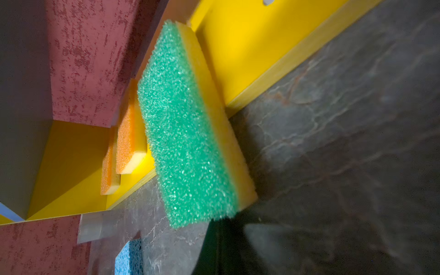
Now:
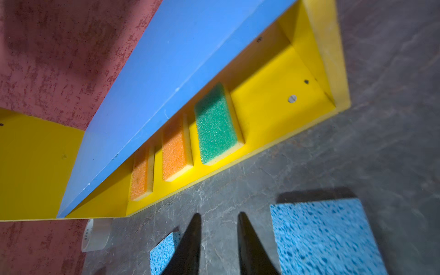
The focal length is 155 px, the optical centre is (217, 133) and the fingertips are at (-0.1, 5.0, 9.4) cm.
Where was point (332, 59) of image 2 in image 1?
out of view
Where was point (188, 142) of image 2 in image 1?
[140, 120]
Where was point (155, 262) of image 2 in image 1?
[117, 273]
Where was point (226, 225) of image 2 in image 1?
[179, 244]
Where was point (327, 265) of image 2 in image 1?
out of view
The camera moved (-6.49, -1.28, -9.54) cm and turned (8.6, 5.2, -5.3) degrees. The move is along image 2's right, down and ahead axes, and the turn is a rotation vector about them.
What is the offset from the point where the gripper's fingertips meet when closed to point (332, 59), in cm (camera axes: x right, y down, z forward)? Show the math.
In image 1: out of view, so can't triangulate
Depth by eye ~ 10.3 cm
Right of the camera ~ 7.7 cm
Down from the camera ~ -4.7 cm
From the fingertips = (right, down, depth) - fingertips = (7.7, -4.7, 10.3) - (-0.1, 5.0, 9.4) = (7.8, -9.7, 0.9) cm
Between the fingers? no
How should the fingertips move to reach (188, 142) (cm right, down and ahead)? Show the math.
In image 1: (140, 120)
Lens distortion: small
With the camera's turn undone = (140, 120) rotated by (-8.6, -5.2, 5.3) degrees = (123, 135)
Parallax in x = 123 - 188 = -65 px
Pixels from centre = 123 - 217 = -94 px
Depth = (focal length * move right - pixels from centre * move ahead) / parallax = (155 * (-6.49) - (-94) * (-9.54)) / (-65) = (-1005.95 - 896.76) / (-65) = -1902.71 / (-65) = 29.3 cm
Right of the camera = (x - centre x) * depth / focal length = (188 - 217) * 29.3 / 155 = -5.5 cm
Down from the camera = (y - centre y) * depth / focal length = (142 - 133) * 29.3 / 155 = 1.7 cm
From the fingertips = (right, down, depth) - fingertips = (-5.5, 1.7, 29.3) - (-0.1, 5.0, 9.4) = (-5.4, -3.3, 19.9) cm
Between the fingers? no
